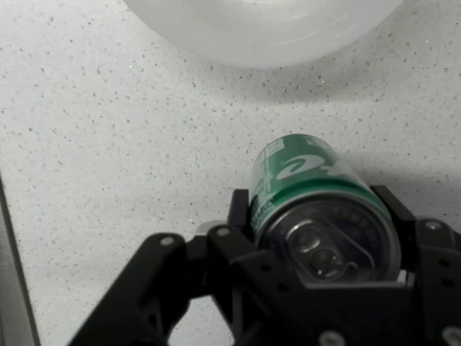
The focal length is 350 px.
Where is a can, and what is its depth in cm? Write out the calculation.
Location: (319, 214)
Edge pixels: (250, 212), (384, 205)
Span in pixels = √((384 - 250)² + (212 - 205)²) = 134 px
Physical span ≈ 5.3 cm
Depth = focal length · physical span / span in pixels = 350 · 5.3 / 134 = 13.8 cm
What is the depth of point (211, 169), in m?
0.309
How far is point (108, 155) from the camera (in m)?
0.310
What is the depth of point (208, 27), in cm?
22.2
